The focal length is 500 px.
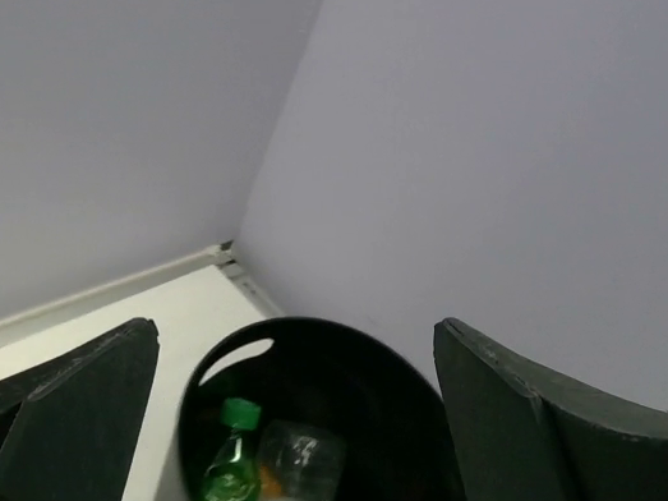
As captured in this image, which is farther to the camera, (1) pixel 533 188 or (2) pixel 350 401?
(1) pixel 533 188

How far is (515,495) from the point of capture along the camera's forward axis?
0.09 m

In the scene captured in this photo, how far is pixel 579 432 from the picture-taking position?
6.9 centimetres

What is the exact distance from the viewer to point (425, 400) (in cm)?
36.4

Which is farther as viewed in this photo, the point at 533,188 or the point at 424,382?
the point at 533,188

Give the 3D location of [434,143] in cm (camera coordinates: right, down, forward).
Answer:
(10.5, -11.1, 53.0)

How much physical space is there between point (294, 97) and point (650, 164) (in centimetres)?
38.9

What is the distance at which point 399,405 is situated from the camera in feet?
1.25

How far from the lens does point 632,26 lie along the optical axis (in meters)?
0.40

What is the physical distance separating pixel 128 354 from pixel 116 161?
0.43 m

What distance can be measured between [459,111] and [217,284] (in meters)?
0.39

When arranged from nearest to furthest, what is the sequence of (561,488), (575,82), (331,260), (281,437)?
(561,488) < (281,437) < (575,82) < (331,260)

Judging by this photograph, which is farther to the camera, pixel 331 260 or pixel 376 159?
pixel 331 260

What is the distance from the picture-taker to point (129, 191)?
546 mm

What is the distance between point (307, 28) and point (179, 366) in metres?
0.41

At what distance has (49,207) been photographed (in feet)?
1.58

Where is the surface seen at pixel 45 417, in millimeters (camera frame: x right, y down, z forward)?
(-52, 30, 86)

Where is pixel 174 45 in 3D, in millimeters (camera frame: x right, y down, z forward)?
(-148, -189, 462)

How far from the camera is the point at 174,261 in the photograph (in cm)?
69.2

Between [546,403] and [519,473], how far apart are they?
0.02 meters

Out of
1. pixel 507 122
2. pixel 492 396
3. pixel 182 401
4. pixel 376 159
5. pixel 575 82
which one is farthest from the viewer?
pixel 376 159

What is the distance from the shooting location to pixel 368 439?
0.40m

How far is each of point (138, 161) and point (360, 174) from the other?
0.25 metres
